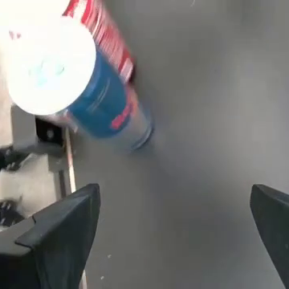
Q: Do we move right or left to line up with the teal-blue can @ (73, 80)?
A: The teal-blue can @ (73, 80)? left.
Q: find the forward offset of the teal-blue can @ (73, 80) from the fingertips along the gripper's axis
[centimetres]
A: The teal-blue can @ (73, 80) is 4.1 centimetres ahead.
